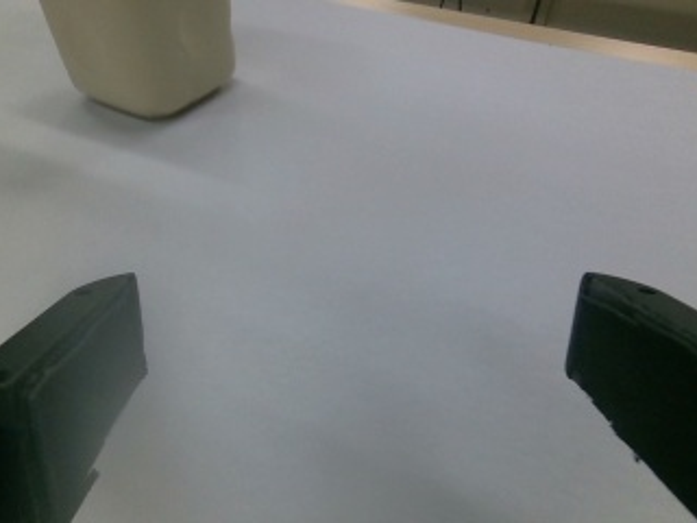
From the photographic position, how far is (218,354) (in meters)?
0.157

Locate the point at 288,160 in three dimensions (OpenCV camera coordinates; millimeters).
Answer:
(-31, -52, 239)

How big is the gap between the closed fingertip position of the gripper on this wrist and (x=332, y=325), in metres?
0.058

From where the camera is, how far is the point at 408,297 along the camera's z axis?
0.179 meters

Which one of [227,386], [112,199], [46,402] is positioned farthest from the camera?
[112,199]

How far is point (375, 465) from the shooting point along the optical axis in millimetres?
135

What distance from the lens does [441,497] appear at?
13.0 cm

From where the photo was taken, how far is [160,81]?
0.795ft

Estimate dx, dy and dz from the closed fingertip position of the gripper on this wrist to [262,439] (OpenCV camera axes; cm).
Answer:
(-2.6, 4.6, 2.5)

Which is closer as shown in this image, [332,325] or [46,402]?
[46,402]

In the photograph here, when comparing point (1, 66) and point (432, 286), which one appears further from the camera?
point (1, 66)

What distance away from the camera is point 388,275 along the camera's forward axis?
7.33 inches

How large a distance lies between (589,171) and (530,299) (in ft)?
0.332

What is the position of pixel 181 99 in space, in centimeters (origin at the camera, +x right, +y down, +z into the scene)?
(-9.3, -9.1, 25.7)

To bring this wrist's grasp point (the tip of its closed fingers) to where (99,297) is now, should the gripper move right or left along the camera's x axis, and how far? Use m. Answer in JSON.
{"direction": "left", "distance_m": 0.042}

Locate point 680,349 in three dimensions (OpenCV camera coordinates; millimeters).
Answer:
(47, 13, 71)

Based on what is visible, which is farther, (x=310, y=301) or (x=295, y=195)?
(x=295, y=195)

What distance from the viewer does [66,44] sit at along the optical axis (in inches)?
9.50

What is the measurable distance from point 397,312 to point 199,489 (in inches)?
3.42

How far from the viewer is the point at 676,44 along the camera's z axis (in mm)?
1286

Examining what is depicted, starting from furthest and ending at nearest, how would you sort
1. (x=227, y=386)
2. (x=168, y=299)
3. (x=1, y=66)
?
1. (x=1, y=66)
2. (x=168, y=299)
3. (x=227, y=386)

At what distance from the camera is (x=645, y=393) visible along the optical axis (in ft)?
0.254

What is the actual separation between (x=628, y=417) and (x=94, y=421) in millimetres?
86

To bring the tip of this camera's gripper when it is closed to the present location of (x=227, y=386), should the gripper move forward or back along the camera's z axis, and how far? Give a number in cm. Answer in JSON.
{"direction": "forward", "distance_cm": 3.6}

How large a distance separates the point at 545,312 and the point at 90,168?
0.709 feet

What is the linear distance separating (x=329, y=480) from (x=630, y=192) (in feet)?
0.645

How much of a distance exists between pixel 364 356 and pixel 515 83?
23.4cm
